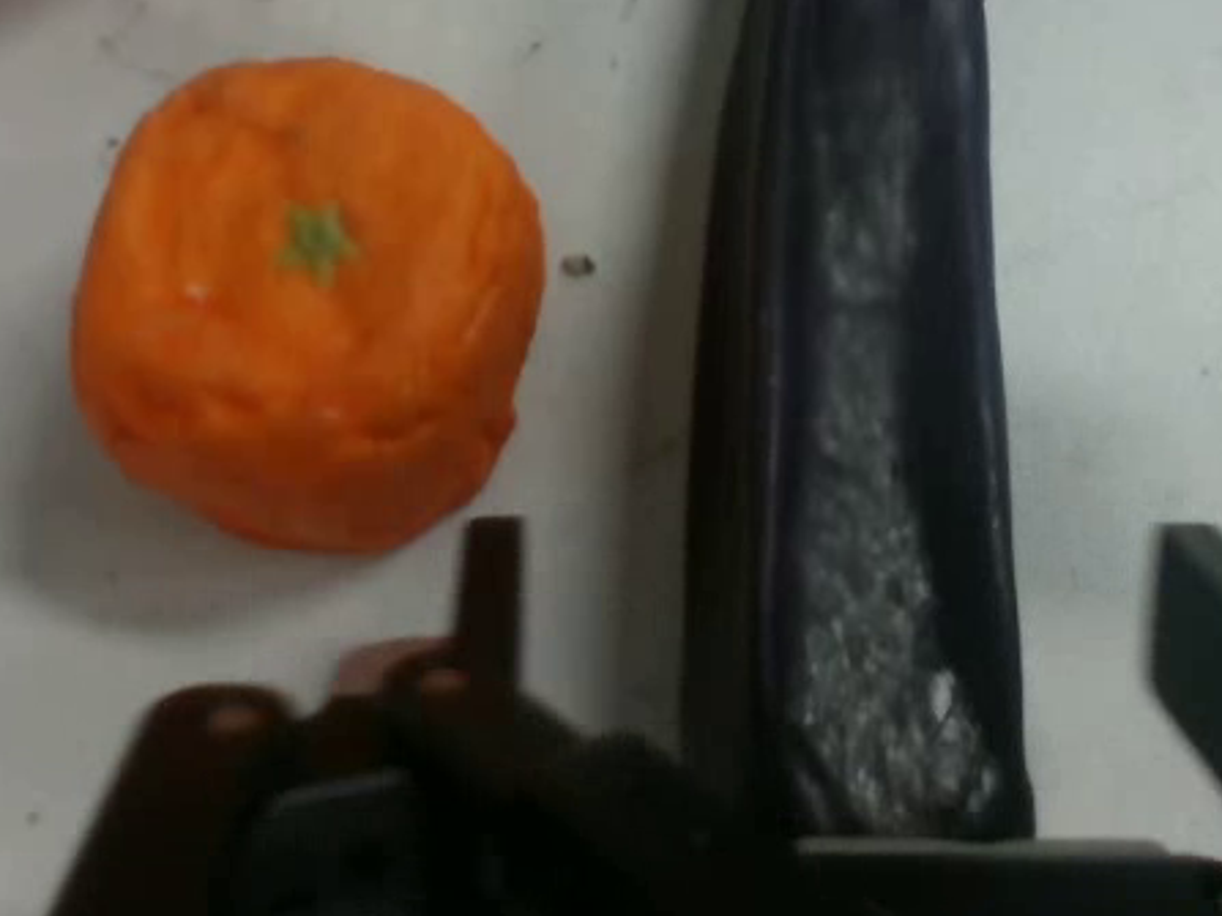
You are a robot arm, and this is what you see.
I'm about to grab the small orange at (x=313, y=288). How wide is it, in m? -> Maybe 0.054 m.
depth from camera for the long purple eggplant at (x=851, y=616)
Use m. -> The depth is 0.198 m.
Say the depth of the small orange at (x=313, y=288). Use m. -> It's about 0.186 m away.
